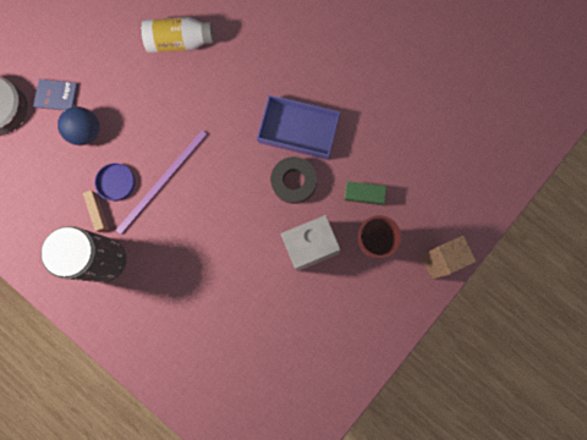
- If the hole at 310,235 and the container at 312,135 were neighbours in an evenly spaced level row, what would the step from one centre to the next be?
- 0.169 m.
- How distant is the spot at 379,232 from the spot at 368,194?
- 0.057 m.
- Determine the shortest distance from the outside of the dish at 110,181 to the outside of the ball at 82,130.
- 0.037 m.
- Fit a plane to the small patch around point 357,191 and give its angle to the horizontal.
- 0°.
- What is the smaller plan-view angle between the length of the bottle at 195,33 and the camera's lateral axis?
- 4°.
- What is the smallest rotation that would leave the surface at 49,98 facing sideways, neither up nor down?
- 90°.
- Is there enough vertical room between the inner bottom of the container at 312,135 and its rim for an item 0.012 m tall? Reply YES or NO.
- YES.
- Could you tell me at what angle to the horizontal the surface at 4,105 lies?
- 0°.
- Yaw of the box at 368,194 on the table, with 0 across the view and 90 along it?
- 8°.
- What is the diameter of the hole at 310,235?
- 0.018 m.
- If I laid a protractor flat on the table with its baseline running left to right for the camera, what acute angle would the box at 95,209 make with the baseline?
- 69°.
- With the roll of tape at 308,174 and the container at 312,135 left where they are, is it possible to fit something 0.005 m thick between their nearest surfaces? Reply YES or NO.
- YES.
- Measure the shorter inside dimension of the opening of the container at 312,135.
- 0.065 m.
